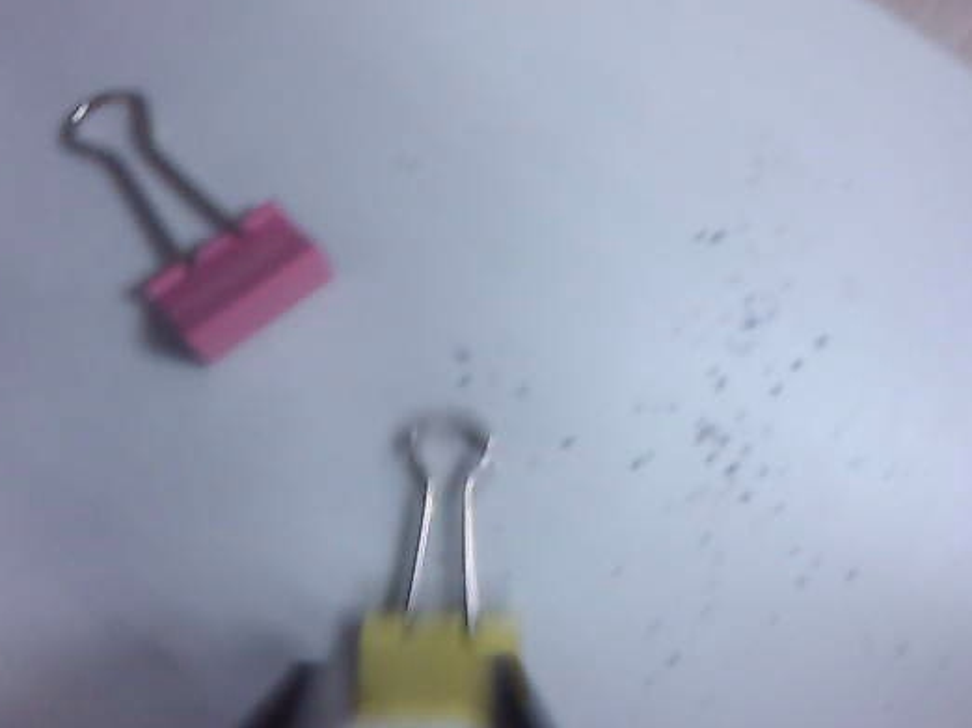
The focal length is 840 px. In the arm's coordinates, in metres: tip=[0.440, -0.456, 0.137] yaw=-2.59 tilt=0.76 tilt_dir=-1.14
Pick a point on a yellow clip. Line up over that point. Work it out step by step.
Yellow clip: pixel (436, 661)
Going straight down, the gripper lands at: (403, 648)
Gap right in the image ~ 0.005 m
Gap up in the image ~ -0.001 m
Image right, in the arm's axes = (cos(yaw), sin(yaw)) = (cos(-2.59), sin(-2.59)) = (-0.852, -0.524)
Image up, in the arm's axes = (-sin(yaw), cos(yaw)) = (0.524, -0.852)
Move = gap right * image right + gap up * image up = 0.005 * (-0.852, -0.524) + (-0.001) * (0.524, -0.852) = (-0.005, -0.002) m
Target = tip + move = (0.440, -0.456) + (-0.005, -0.002) = (0.435, -0.458) m
Distance to move = sqrt((-0.005)**2 + (-0.002)**2) = 0.005 m
Lined up to begin with (within 0.02 m)? 0.005 < 0.02, so yes
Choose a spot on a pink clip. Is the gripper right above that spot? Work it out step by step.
Pink clip: pixel (229, 280)
Going straight down, the gripper lands at: (403, 648)
Gap right in the image ~ -0.031 m
Gap up in the image ~ 0.057 m
Image right, in the arm's axes = (cos(yaw), sin(yaw)) = (cos(-2.59), sin(-2.59)) = (-0.852, -0.524)
Image up, in the arm's axes = (-sin(yaw), cos(yaw)) = (0.524, -0.852)
Move = gap right * image right + gap up * image up = -0.031 * (-0.852, -0.524) + 0.057 * (0.524, -0.852) = (0.056, -0.032) m
Target = tip + move = (0.440, -0.456) + (0.056, -0.032) = (0.496, -0.488) m
Distance to move = sqrt(0.056**2 + (-0.032)**2) = 0.064 m
Lined up (within 0.02 m)? 0.064 >= 0.02, so no
